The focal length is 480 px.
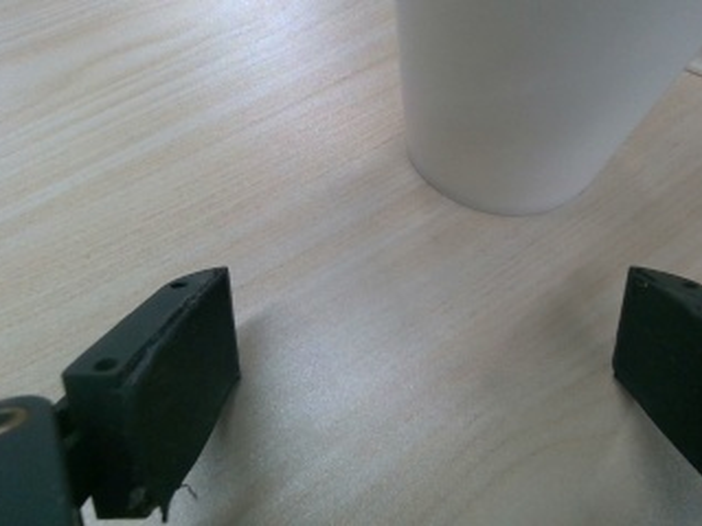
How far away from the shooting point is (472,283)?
0.116m

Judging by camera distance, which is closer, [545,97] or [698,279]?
[545,97]

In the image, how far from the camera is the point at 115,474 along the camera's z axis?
6.4 centimetres

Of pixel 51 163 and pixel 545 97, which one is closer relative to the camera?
pixel 545 97

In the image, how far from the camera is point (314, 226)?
127 mm

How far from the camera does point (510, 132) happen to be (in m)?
0.097

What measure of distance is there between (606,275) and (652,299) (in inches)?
1.59

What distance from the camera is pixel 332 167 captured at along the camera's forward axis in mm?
136

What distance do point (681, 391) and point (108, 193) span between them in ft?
0.460

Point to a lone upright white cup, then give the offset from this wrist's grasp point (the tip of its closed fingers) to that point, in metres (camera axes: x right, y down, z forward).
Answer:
(538, 99), offset (0.018, -0.038, -0.026)

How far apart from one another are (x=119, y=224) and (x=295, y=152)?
0.168 ft

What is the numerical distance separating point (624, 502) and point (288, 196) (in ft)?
0.348

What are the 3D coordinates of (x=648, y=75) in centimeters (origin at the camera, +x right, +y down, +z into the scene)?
(5.3, -3.3, 8.1)

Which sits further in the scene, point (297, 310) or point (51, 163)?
point (51, 163)

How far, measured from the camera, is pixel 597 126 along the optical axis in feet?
0.306

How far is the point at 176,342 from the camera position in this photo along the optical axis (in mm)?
73

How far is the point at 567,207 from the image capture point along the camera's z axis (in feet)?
0.411

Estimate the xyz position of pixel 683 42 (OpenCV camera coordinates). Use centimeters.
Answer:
(5.5, -3.6, 7.5)
